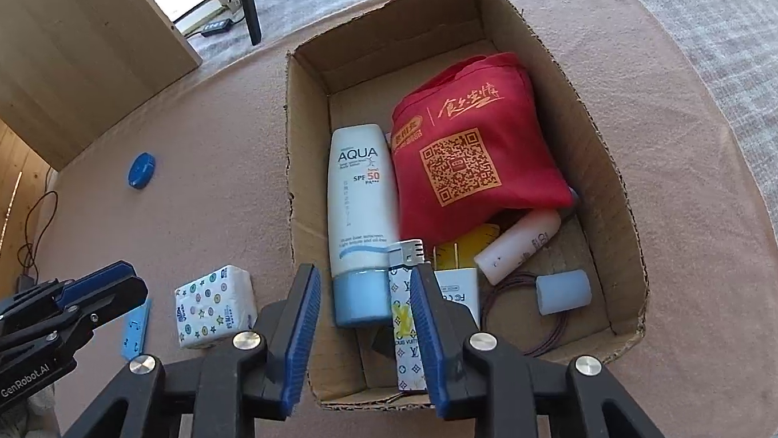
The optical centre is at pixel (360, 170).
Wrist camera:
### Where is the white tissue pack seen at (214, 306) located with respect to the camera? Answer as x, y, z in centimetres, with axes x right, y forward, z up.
(-11.3, 24.0, -9.3)

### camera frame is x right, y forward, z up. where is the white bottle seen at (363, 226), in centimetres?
(0.0, 21.0, -2.5)

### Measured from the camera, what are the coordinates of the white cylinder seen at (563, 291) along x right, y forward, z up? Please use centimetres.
(10.7, 16.2, -5.8)

